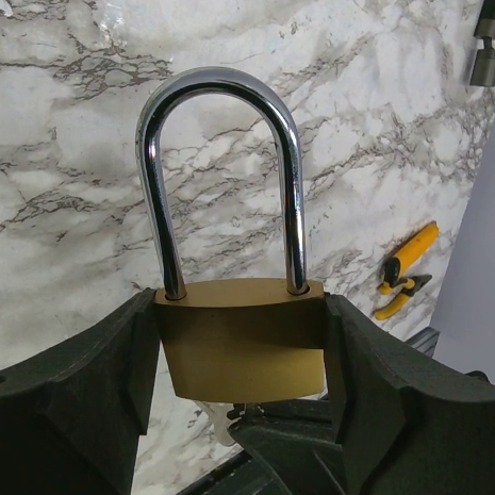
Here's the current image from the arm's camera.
Question: Can you measure the chromed steel shackle near 207,80 to the brass padlock near 242,340 in cm? A rough figure will do.
Answer: 8 centimeters

Question: What distance separates the brass padlock from the camera in cm? A rough figure will do.
Answer: 14 centimeters

Question: Width across the brass padlock, please. (in cm) A rough figure will do.
Answer: 5 centimeters

Question: What is the distance between the camera and the chromed steel shackle in cm? A rough figure will do.
Answer: 11 centimeters

Question: how long the brass padlock in real life
(in cm) A rough figure will do.
Answer: 11 centimeters

